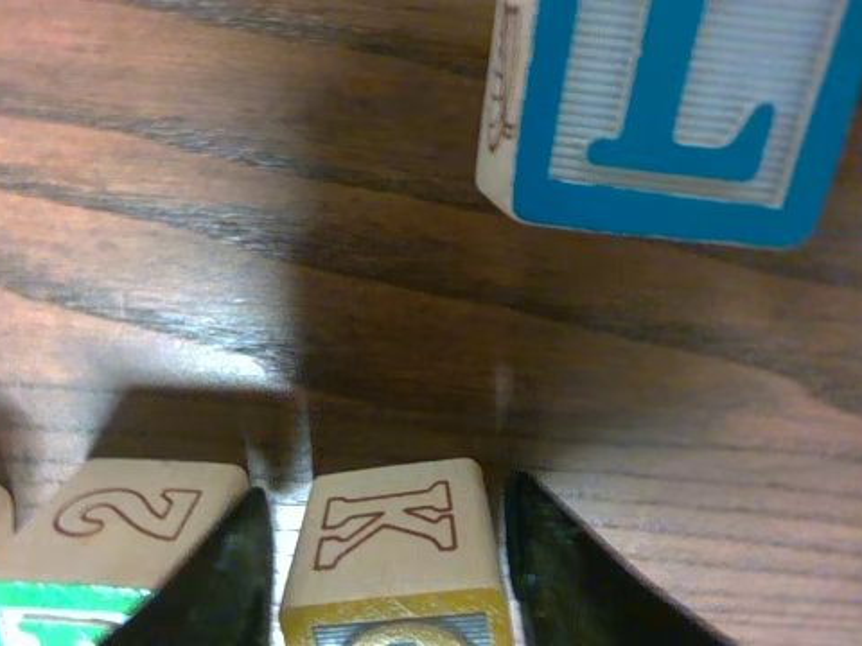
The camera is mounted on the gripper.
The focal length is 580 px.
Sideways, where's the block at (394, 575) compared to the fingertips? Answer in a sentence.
The left-right offset of the block at (394, 575) with respect to the end effector is 0.3 cm right.

